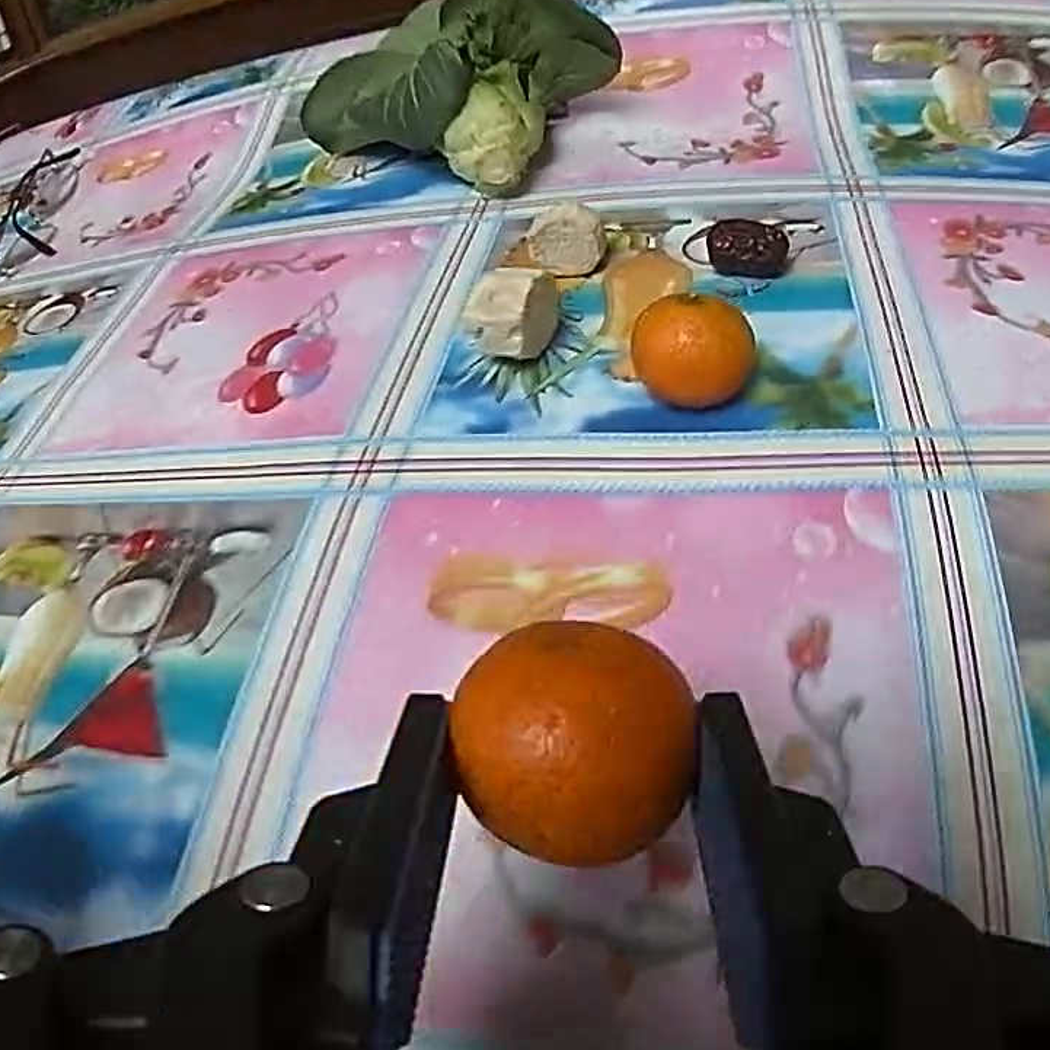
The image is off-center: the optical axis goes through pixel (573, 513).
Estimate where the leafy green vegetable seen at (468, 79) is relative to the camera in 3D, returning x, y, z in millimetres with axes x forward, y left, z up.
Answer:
(316, 37, 160)
